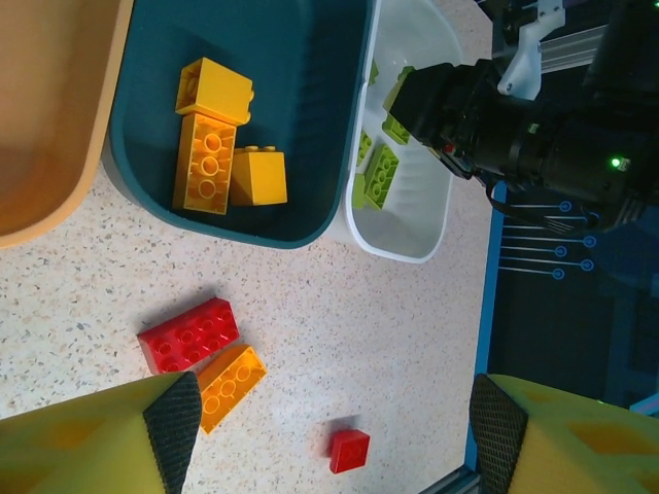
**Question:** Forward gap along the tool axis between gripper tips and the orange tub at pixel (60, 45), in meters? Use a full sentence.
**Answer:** The axial distance from the jaws to the orange tub at pixel (60, 45) is 0.182 meters.

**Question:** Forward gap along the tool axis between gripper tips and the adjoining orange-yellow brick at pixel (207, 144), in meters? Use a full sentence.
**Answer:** The axial distance from the jaws to the adjoining orange-yellow brick at pixel (207, 144) is 0.209 meters.

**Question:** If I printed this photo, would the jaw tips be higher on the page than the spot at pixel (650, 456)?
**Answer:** Yes.

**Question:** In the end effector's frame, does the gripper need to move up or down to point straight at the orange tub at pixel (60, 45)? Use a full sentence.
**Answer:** In the gripper's frame, the vertical direction toward the orange tub at pixel (60, 45) is up.

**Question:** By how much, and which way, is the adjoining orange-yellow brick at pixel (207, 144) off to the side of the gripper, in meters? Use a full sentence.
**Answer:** The horizontal offset in the image from the tool tip to the adjoining orange-yellow brick at pixel (207, 144) is 0.089 meters to the left.

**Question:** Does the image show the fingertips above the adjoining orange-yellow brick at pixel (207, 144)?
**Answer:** No.

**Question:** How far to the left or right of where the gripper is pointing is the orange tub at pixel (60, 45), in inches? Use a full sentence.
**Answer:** I need to move sideways to line up with the orange tub at pixel (60, 45), and the move is 6.2 inches to the left.

